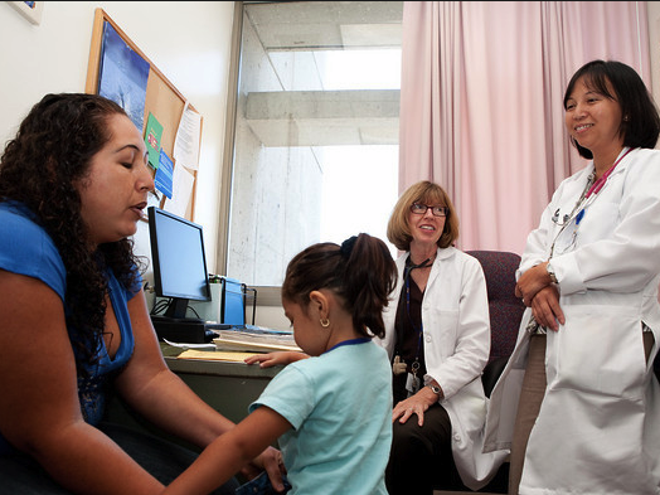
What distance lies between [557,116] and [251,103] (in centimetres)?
181

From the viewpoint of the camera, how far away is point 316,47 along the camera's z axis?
3238mm

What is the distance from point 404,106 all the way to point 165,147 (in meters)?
1.35

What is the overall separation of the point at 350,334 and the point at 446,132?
6.75ft

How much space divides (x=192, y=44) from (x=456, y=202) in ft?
5.31

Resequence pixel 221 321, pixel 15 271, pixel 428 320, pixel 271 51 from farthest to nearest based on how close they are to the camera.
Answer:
pixel 271 51 → pixel 221 321 → pixel 428 320 → pixel 15 271

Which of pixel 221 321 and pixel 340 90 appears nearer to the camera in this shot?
pixel 221 321

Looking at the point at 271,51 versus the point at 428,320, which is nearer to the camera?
the point at 428,320

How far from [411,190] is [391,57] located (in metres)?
1.66

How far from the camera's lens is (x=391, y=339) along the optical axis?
171 centimetres

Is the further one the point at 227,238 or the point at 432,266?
the point at 227,238

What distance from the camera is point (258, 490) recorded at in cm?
88

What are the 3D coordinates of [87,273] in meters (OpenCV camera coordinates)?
(-0.39, 0.04, 0.79)

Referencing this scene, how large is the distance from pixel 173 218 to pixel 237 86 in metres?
1.62

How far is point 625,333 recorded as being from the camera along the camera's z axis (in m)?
1.07

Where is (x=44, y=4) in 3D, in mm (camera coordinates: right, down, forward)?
(-863, -735, 1489)

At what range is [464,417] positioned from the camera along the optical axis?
1.48 meters

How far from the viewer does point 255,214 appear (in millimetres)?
3046

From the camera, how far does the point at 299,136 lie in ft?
10.1

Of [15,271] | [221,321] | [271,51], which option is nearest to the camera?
[15,271]

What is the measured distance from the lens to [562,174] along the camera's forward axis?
2.55 meters

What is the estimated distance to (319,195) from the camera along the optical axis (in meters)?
3.14

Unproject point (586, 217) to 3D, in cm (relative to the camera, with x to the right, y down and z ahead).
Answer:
(65, -8, 123)
